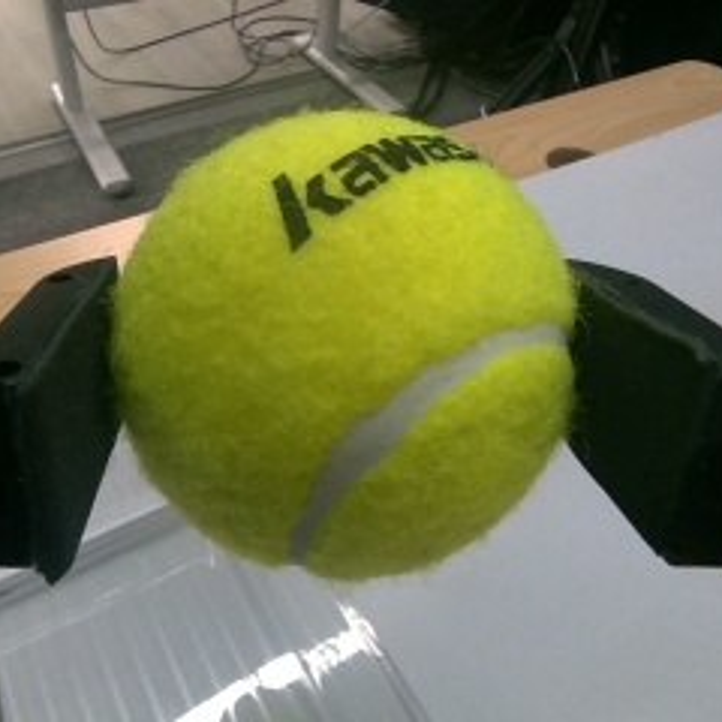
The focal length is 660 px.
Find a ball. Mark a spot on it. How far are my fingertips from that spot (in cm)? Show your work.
Where the fingertips would meet: at (323, 333), depth ≈ 10.8 cm
Ball: at (341, 341), depth ≈ 6.2 cm
Ahead = object depth - fingertip depth = 6.2 - 10.8 = -4.6 cm
Right of the fingertips ≈ 0.0 cm
Down from the fingertips ≈ 0.3 cm
Total distance = √(ahead² + right² + down²) = √((-4.6)² + 0.0² + 0.3²) = 4.6 cm
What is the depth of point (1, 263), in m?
0.393
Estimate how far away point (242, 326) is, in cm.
6.4
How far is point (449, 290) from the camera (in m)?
0.064
